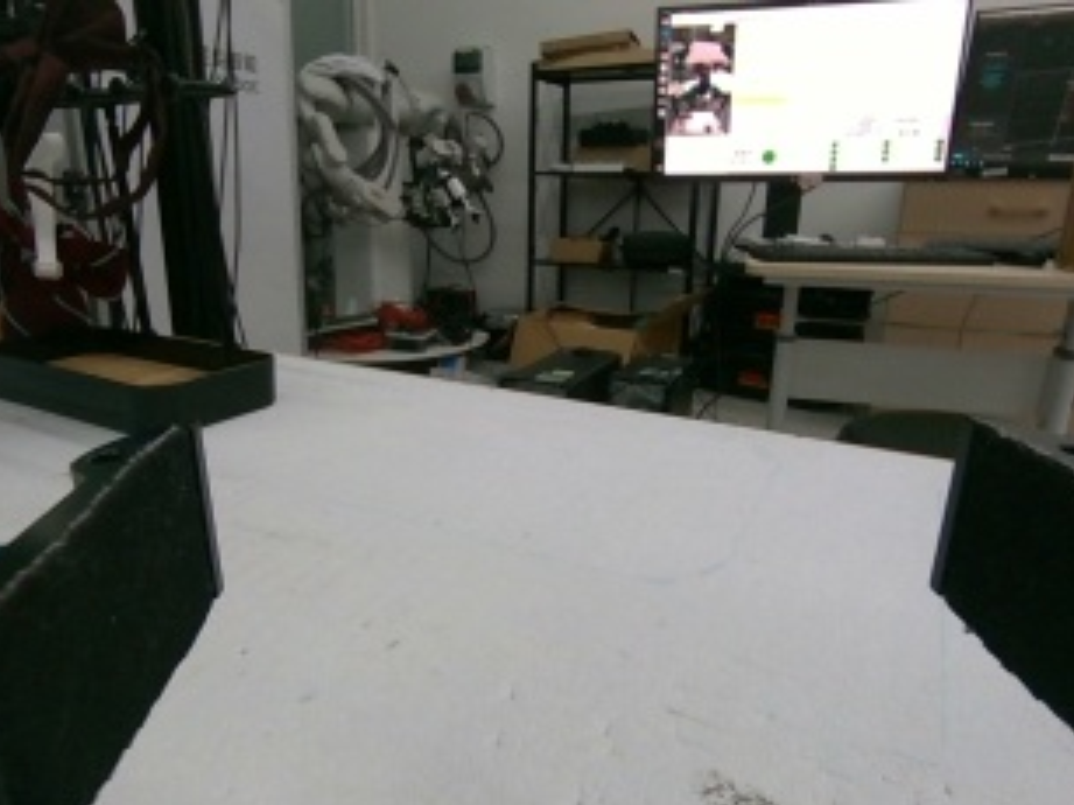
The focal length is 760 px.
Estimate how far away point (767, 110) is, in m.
1.605
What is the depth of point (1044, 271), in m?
1.294
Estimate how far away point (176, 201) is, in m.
1.339
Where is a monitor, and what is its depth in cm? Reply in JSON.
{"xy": [806, 89], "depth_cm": 157.2}
